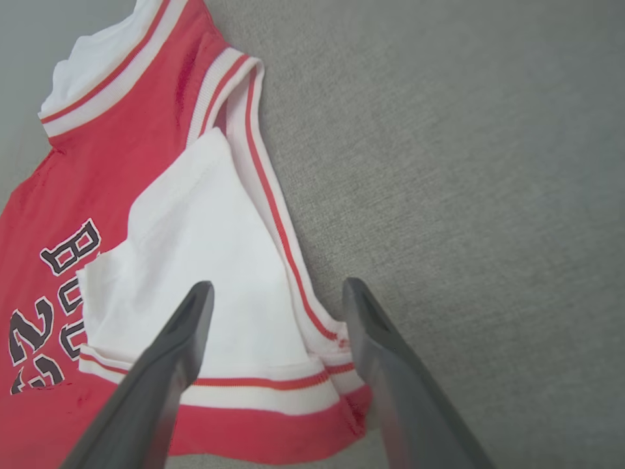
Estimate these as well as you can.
pixel x=606, y=184 observed depth = 9.0 centimetres
pixel x=190, y=70 camera depth = 16.7 centimetres
camera range to pixel x=230, y=430 = 12.7 centimetres
pixel x=112, y=318 distance from lens = 15.6 centimetres
